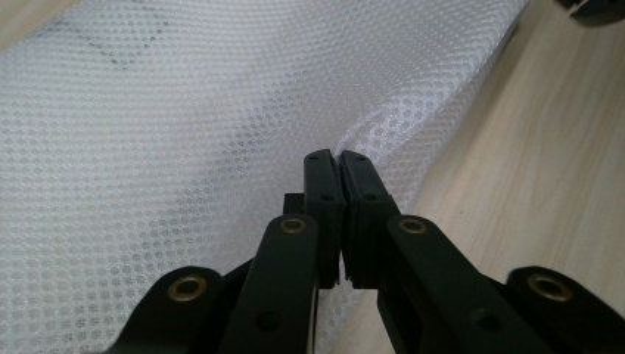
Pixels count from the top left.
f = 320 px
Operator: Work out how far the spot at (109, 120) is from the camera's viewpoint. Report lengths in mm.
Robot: Its depth is about 148 millimetres.
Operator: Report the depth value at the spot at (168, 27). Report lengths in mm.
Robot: 165 millimetres from the camera.
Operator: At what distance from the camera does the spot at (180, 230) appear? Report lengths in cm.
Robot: 13.7 centimetres or so.
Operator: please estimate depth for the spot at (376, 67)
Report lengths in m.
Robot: The camera is 0.159 metres from the spot at (376, 67).
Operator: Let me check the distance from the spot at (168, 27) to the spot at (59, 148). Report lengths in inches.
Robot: ~3.1 inches
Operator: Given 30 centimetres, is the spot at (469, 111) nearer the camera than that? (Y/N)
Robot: Y
